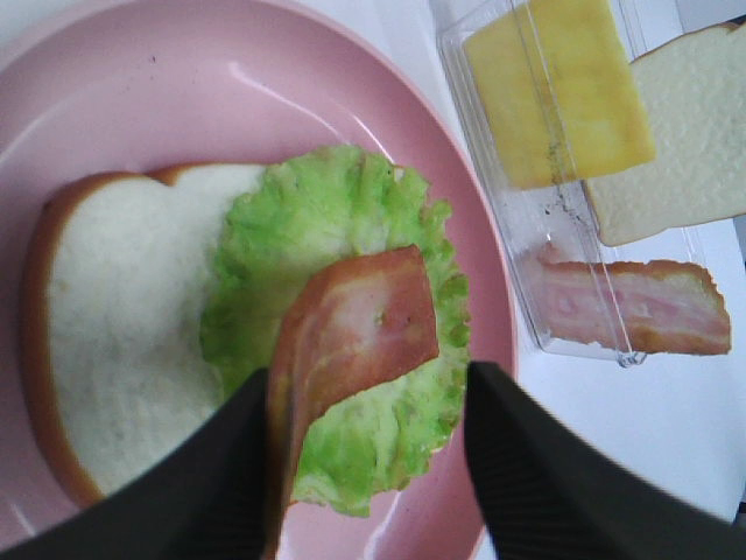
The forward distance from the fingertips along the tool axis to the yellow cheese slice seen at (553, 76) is 158 mm.
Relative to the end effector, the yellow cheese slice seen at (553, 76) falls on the right.
